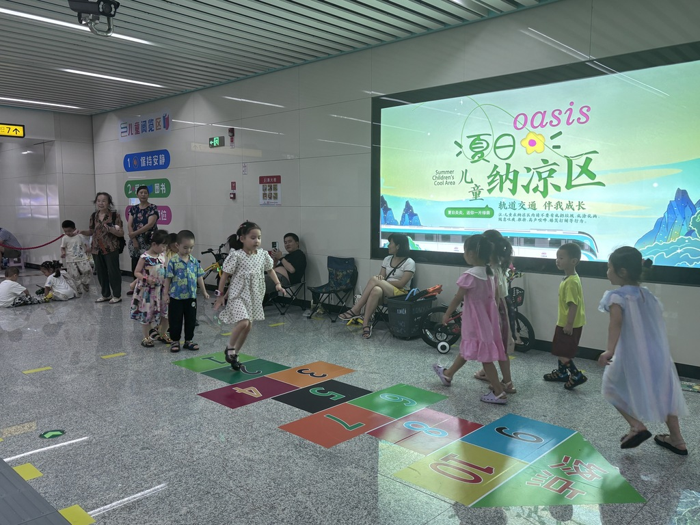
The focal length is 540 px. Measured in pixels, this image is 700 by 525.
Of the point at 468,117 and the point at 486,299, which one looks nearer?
the point at 486,299

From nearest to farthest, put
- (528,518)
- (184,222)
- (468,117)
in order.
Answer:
(528,518) → (468,117) → (184,222)

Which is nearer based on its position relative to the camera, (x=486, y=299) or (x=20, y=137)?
(x=486, y=299)

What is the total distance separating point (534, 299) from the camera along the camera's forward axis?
236 inches

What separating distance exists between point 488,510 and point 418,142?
4917 millimetres

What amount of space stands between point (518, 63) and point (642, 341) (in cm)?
367

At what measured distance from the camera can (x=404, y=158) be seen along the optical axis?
23.0 feet

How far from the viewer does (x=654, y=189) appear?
17.0 ft

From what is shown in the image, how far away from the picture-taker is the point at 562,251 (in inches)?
182

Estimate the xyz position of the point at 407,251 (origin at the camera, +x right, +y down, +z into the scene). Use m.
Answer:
(0.73, -0.14, 6.86)

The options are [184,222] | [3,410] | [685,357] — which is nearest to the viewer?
[3,410]

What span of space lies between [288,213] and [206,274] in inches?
70.9

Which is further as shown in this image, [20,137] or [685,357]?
[20,137]

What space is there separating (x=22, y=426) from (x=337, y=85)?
567 cm

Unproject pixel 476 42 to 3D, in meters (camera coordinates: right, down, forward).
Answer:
(1.45, -2.51, 6.23)

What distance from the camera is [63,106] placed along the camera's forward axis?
1169 centimetres

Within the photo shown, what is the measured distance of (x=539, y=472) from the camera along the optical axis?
324cm

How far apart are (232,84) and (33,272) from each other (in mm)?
7532

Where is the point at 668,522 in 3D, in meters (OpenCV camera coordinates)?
(1.57, 1.28, 2.68)

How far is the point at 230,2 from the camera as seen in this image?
5.72 m

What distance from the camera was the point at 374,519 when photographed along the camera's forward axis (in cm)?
273

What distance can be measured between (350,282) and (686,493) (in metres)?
5.10

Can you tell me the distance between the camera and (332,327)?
7203mm
